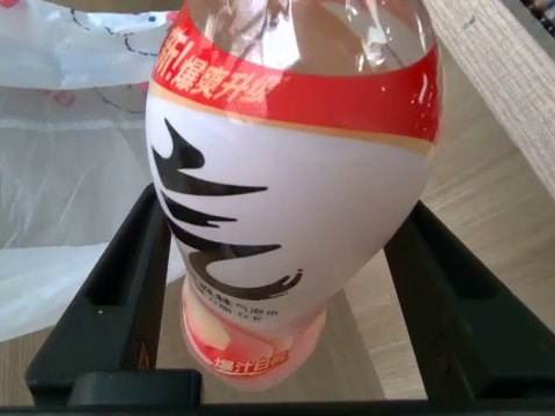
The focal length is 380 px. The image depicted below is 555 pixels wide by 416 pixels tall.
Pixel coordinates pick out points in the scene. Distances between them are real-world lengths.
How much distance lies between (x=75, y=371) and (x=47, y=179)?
27.3 centimetres

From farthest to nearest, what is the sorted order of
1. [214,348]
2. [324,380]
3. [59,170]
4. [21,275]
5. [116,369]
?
[324,380] → [59,170] → [21,275] → [214,348] → [116,369]

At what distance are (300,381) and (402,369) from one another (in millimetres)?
103

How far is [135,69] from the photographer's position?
336 millimetres

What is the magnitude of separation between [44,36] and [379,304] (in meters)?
0.40

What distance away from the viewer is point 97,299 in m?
0.08

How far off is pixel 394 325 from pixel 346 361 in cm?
7.2

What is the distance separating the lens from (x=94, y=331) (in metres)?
0.07

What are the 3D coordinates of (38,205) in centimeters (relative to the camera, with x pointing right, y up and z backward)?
(-18.2, 0.2, -27.3)

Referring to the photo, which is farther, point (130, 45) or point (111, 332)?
point (130, 45)

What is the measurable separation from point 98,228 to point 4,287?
0.344 ft

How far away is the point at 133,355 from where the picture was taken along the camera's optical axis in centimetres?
7.6

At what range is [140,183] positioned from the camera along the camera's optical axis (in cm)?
34.6

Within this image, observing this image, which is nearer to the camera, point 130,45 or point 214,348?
point 214,348

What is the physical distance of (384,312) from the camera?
0.41 metres

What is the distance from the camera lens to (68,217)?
0.28 meters

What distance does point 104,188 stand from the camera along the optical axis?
31.8 cm

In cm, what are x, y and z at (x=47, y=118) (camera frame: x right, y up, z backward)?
(-20.2, 7.9, -31.7)

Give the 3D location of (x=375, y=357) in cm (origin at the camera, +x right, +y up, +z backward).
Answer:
(10.2, -15.9, -41.6)

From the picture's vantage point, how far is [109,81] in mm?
329

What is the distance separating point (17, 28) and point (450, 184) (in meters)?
0.38

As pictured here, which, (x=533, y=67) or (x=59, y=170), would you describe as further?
(x=59, y=170)

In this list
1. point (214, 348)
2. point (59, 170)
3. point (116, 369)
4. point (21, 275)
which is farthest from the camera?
point (59, 170)
